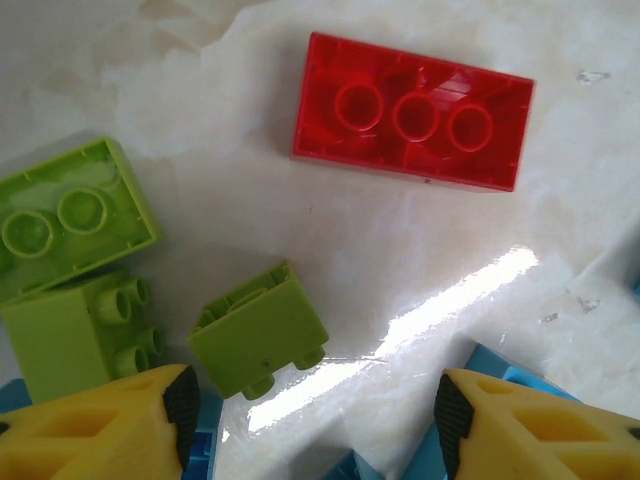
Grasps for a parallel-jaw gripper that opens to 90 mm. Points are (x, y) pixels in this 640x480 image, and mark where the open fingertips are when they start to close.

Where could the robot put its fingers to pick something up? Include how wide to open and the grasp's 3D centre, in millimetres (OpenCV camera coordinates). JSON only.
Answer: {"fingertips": [[382, 214], [411, 38]], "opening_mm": 55, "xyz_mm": [26, -36, 122]}

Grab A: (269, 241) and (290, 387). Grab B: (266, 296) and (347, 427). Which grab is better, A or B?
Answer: A

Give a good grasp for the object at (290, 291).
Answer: [[228, 239], [297, 398]]

